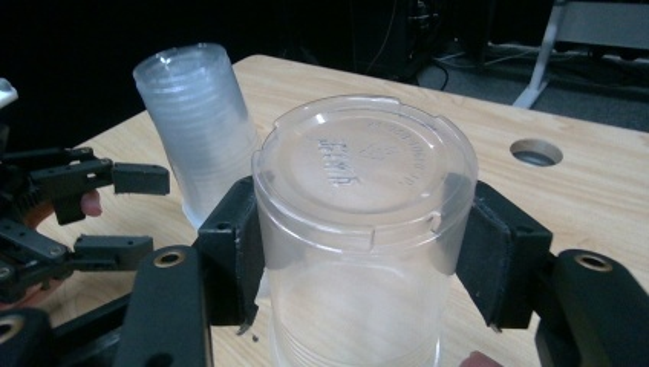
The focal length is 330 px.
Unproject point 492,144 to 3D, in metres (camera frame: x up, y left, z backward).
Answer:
(0.045, -0.192, -0.377)

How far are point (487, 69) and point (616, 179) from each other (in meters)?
1.68

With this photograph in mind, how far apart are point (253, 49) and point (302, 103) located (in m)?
1.11

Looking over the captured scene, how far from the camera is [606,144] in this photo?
1.153 feet

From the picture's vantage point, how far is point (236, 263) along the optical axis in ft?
0.24

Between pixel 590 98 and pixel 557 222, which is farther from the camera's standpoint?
pixel 590 98

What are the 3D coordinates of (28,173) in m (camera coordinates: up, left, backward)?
(0.007, 0.203, -0.227)

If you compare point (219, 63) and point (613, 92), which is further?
point (613, 92)

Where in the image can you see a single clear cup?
[366, 230]

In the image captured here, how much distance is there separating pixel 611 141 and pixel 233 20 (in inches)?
53.34

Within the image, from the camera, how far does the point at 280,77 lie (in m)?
0.59

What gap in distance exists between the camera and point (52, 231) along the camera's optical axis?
35.4 centimetres

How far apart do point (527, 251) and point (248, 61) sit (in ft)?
2.21

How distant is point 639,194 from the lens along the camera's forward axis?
29.6 cm

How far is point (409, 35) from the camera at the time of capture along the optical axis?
1.61 meters

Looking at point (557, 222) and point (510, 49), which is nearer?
point (557, 222)

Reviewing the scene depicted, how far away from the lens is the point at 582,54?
1703 millimetres

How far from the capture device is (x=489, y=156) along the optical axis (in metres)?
0.36
